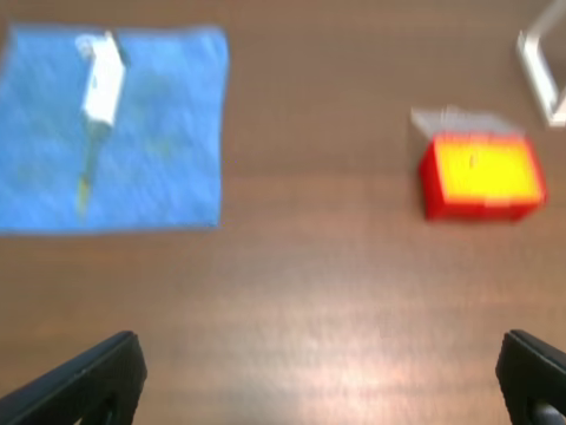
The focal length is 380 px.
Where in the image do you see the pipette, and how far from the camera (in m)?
(100, 96), 0.493 m

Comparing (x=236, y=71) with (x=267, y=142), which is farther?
(x=236, y=71)

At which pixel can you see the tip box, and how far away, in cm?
(481, 177), 41.3 cm

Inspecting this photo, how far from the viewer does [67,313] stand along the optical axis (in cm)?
39.1

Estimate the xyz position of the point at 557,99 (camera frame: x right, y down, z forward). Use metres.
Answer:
(0.375, -0.154, 0.492)

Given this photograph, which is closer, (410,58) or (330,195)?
(330,195)

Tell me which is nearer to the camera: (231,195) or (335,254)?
(335,254)

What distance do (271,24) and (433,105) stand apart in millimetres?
273

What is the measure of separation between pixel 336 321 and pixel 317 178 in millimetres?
172

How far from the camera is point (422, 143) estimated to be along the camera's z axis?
0.497 meters

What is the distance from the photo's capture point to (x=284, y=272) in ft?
1.364

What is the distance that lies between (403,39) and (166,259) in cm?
47.7

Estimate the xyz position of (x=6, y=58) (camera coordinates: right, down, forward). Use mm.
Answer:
(-363, -203, 530)

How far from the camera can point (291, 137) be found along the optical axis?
0.494 metres

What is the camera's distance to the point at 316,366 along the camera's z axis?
37.4 centimetres

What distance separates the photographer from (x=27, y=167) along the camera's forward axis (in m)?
0.458

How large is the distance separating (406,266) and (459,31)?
42.1 centimetres

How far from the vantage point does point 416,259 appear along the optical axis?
1.398 feet

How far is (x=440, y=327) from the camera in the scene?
0.393 metres
